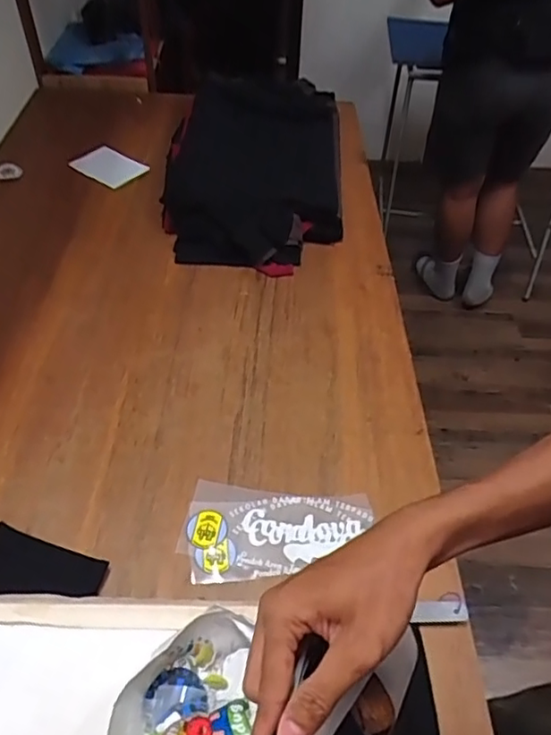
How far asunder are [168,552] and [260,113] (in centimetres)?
108.6

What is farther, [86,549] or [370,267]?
[370,267]

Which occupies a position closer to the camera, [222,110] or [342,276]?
[342,276]

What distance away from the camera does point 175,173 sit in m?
1.264

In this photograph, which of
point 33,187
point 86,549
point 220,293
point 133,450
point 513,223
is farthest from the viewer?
point 513,223

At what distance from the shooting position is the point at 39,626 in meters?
0.526

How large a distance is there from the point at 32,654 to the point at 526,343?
2.081 metres

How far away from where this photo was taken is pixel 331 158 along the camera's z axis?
1.518m

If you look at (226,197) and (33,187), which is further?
(33,187)

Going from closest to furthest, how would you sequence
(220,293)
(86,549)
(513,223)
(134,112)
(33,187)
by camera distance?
1. (86,549)
2. (220,293)
3. (33,187)
4. (134,112)
5. (513,223)

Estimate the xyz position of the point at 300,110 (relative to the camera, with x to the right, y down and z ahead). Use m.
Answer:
(0.061, -0.637, 1.455)

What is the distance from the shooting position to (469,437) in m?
1.880

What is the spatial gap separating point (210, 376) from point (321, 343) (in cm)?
20.5

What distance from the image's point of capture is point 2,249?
3.821 feet

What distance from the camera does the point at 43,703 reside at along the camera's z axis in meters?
0.493

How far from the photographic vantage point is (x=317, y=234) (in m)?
1.216

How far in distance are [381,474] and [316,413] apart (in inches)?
5.28

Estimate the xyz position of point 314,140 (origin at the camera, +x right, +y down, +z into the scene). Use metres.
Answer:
(0.099, -0.575, 1.488)

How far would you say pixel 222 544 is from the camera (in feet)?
2.524

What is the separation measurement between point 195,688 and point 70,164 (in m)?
1.204

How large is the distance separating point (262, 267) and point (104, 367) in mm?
369

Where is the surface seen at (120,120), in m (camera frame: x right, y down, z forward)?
(-0.375, -0.597, 1.418)

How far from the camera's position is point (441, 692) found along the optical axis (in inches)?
26.25
